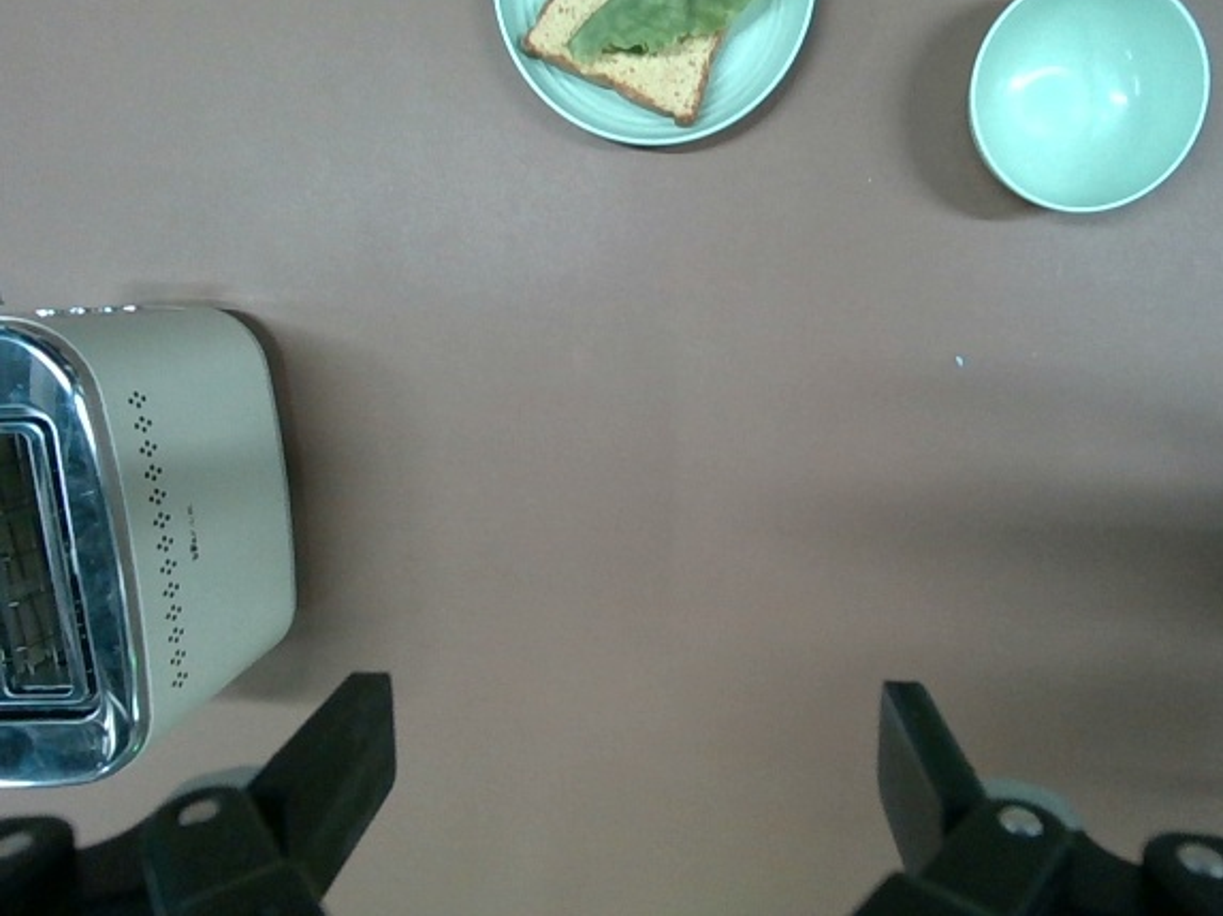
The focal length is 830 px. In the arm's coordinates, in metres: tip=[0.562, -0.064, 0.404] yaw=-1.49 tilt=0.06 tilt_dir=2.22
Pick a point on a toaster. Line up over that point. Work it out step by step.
Toaster: pixel (129, 530)
Spot straight below the gripper: (704, 432)
Offset right in the picture ≈ -0.292 m
Offset up in the picture ≈ -0.023 m
Picture right, in the arm's axes = (cos(yaw), sin(yaw)) = (cos(-1.49), sin(-1.49)) = (0.081, -0.997)
Picture up, in the arm's axes = (-sin(yaw), cos(yaw)) = (0.997, 0.081)
Move = offset right · picture right + offset up · picture up = -0.292 · (0.081, -0.997) + (-0.023) · (0.997, 0.081) = (-0.047, 0.289) m
New position = tip + move = (0.562, -0.064) + (-0.047, 0.289) = (0.515, 0.225) m
Distance to move = √((-0.047)² + 0.289²) = 0.293 m
Lined up before the move (within 0.02 m)? 0.293 ≥ 0.02, so no
